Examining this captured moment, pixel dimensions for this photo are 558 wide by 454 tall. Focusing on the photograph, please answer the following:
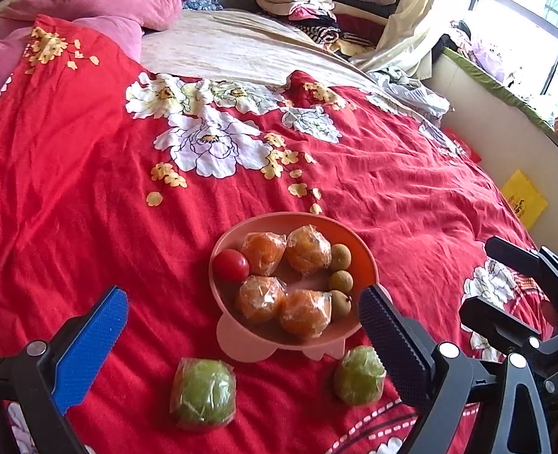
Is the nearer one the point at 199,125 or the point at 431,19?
the point at 199,125

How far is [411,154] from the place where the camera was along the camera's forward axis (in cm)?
47.6

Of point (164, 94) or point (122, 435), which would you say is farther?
point (164, 94)

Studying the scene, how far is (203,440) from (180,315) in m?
0.10

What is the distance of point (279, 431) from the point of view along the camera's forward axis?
6.76 inches

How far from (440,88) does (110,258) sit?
210.4 cm

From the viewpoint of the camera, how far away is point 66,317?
17.5 centimetres

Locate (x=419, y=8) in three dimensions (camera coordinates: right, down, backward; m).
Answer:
(0.930, -1.304, -1.236)

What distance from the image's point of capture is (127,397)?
0.488 ft

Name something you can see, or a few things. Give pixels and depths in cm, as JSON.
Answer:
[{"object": "red floral cotton quilt", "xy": [101, 192], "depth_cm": 25.4}]

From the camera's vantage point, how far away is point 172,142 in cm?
32.3

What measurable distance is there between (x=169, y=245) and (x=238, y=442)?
0.17 metres

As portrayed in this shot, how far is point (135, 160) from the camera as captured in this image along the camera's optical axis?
0.29 m

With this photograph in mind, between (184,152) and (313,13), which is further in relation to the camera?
(313,13)

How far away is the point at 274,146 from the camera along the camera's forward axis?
0.37 m

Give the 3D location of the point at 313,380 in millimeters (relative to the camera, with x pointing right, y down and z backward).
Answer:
(31, 121, -204)

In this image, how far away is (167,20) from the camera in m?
0.75

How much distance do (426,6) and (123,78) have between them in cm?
178.5
